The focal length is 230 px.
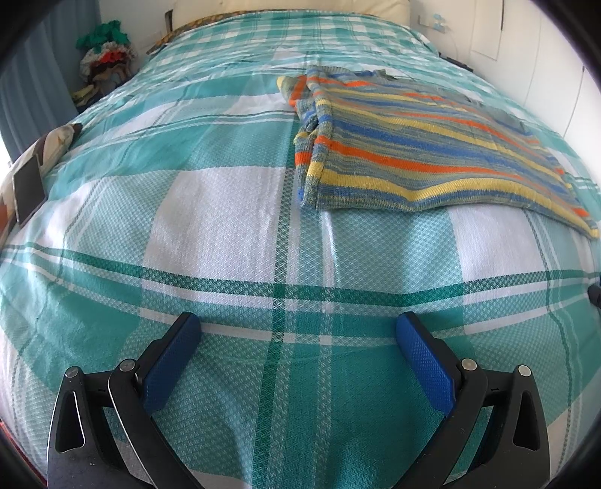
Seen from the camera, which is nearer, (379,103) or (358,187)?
(358,187)

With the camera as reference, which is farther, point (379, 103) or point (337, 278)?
point (379, 103)

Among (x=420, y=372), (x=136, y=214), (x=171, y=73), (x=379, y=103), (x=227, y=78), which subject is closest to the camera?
(x=420, y=372)

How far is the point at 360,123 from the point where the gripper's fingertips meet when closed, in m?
0.133

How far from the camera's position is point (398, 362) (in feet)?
0.252

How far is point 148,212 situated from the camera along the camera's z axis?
0.389 feet

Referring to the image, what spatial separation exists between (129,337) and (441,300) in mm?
140

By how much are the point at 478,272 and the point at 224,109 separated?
0.863 ft

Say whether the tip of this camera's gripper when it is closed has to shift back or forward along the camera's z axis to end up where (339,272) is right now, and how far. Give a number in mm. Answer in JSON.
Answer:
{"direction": "back", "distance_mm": 34}

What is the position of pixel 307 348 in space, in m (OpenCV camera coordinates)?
(0.004, 0.036, 0.080)

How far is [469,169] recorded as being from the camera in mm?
128

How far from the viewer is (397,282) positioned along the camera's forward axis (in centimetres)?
9.3

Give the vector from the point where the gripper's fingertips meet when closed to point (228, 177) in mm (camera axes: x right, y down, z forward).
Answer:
(-43, -79, 3)

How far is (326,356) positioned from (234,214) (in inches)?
3.18

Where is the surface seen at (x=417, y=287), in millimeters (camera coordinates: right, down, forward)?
(53, 17, 91)

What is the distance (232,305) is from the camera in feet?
0.293

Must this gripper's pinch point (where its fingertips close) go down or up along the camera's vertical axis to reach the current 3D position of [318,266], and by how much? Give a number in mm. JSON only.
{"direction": "up", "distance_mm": 27}

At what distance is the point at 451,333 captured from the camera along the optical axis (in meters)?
0.078

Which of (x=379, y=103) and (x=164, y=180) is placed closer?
(x=164, y=180)

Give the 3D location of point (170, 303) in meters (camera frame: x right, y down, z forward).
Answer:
(-0.056, 0.024, 0.089)

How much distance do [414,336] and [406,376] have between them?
0.056 ft

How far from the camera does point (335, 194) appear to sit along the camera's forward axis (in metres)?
0.113

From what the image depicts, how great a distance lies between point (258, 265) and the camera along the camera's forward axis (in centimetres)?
9.9

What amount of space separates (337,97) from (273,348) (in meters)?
0.220

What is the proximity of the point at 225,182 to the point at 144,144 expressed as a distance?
135mm

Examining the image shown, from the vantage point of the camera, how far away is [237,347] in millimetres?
80

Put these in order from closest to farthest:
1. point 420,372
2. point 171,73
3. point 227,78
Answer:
point 420,372
point 227,78
point 171,73
